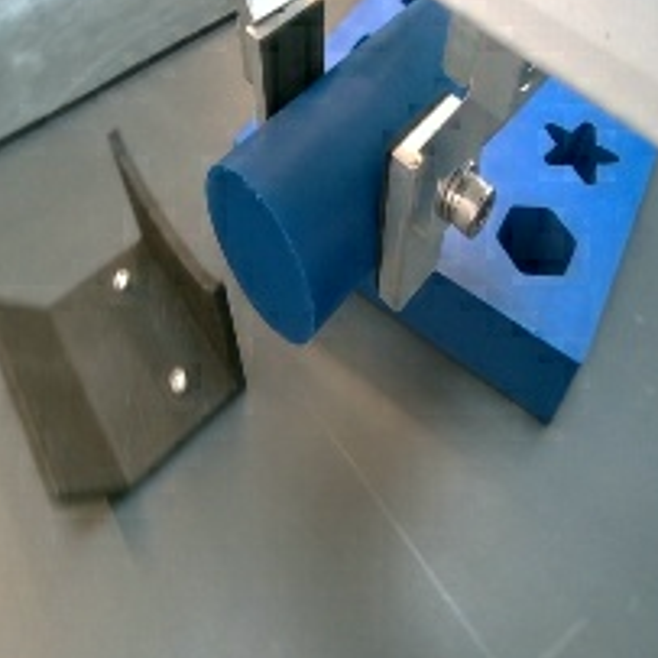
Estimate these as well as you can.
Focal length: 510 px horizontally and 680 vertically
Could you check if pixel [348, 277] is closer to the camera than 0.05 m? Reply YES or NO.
NO

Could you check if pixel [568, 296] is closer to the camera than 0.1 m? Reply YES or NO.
NO

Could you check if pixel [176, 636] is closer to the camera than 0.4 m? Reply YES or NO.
YES

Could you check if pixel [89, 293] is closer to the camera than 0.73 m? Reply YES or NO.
YES

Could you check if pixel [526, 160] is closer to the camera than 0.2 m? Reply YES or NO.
NO

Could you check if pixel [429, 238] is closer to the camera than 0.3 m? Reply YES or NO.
YES

